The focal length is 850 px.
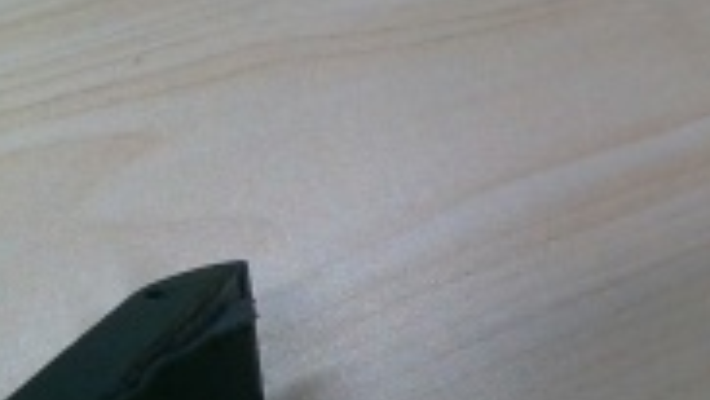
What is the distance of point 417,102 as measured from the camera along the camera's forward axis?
0.133 m

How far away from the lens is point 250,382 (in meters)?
0.092

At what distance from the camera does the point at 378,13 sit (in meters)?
0.143

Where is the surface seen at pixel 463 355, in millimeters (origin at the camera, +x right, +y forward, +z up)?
(15, 112, -21)

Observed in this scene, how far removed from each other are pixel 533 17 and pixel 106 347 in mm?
89

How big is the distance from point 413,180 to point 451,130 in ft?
0.034

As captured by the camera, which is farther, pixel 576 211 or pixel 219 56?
pixel 219 56

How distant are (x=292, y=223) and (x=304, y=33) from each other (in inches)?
1.38

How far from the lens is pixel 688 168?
0.393 feet

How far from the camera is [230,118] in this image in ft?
0.448

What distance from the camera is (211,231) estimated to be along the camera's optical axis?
0.127 m

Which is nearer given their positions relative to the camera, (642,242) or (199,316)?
(199,316)

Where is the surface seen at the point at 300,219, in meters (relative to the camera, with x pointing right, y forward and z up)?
(-0.007, 0.126, -0.003)

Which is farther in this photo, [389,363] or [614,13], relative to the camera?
[614,13]

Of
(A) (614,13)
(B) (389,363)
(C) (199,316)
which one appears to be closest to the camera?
(C) (199,316)

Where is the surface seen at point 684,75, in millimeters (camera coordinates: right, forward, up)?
(52, 127, 20)

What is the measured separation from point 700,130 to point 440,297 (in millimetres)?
48

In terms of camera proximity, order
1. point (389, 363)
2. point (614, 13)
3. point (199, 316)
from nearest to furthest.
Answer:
point (199, 316) < point (389, 363) < point (614, 13)

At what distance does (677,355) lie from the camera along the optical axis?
0.106m

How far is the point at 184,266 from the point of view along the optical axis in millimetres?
126

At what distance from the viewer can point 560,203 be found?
121 millimetres

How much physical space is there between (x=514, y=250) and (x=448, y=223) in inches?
0.41
